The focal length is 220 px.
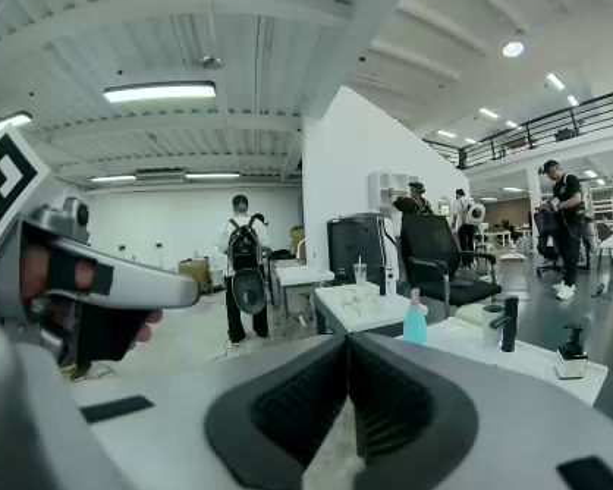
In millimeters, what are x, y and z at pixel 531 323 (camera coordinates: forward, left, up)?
(1244, -1870, -734)

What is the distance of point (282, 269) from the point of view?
2382 millimetres

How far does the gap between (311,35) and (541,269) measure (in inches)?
168.74

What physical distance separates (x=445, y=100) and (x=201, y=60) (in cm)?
728.0

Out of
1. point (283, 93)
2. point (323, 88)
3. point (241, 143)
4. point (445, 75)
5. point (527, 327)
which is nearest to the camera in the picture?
point (527, 327)

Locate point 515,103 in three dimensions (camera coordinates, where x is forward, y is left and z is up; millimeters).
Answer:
(3559, -5410, 3837)

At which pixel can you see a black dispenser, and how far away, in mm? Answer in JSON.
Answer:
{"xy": [509, 323], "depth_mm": 469}

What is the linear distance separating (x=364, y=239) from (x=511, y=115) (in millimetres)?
6238

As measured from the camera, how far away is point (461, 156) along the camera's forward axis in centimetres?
560.8

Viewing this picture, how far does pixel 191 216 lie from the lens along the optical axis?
5231 millimetres

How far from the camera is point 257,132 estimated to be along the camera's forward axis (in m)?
3.497

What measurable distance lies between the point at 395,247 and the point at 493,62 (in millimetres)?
6259

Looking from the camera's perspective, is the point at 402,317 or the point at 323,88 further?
the point at 323,88

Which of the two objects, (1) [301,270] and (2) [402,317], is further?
(1) [301,270]

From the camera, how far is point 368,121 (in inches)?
137.45

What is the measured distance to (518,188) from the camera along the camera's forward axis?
4.262m

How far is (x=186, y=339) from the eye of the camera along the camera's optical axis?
2.509 metres

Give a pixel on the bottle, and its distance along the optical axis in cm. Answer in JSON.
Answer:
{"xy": [414, 319], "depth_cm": 67.8}

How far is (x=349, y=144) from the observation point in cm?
336.1

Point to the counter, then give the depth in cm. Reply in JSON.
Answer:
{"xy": [531, 360], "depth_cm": 39.5}
